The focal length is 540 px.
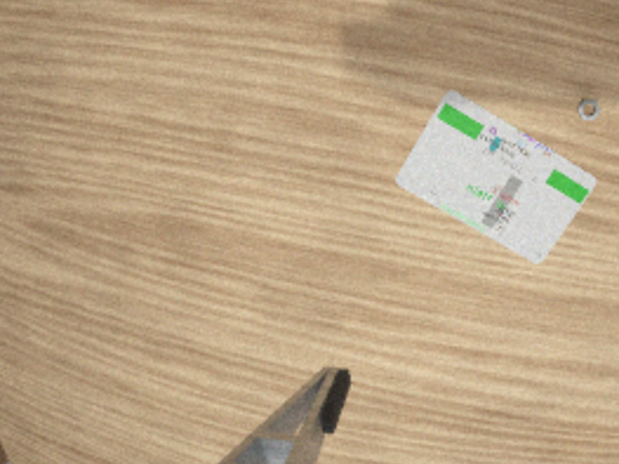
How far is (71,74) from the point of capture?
0.971 feet

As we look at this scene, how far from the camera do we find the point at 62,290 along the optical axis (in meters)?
0.361

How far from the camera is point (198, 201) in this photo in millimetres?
298

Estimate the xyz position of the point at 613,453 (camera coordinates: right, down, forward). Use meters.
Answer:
(0.185, 0.150, 0.286)

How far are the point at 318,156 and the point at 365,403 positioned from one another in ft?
0.504

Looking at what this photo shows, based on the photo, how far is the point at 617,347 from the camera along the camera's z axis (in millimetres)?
258

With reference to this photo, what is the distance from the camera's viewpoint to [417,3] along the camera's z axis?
0.226 m

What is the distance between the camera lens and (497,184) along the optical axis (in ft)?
0.802

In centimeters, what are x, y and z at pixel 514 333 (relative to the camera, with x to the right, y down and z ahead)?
(10.9, 5.7, 27.2)

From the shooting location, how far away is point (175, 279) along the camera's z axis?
0.323m

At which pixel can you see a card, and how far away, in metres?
(495,177), 0.243 metres

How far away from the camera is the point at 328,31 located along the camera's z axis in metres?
0.243
